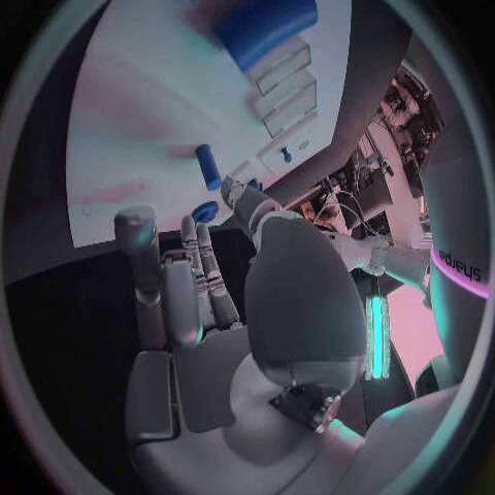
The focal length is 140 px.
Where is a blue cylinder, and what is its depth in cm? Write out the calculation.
Position in the image: (205, 157)
Opposite edges: (201, 144), (215, 189)
Apparent span = sqrt((215 - 201)**2 + (189 - 144)**2) = 47 px
Actual span ~ 4.5 cm
Distance = focal length * actual span / apparent span = 140 * 4.5 / 47 = 13.4 cm
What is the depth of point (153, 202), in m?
0.173
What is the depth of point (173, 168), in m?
0.141
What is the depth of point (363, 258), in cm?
36.7
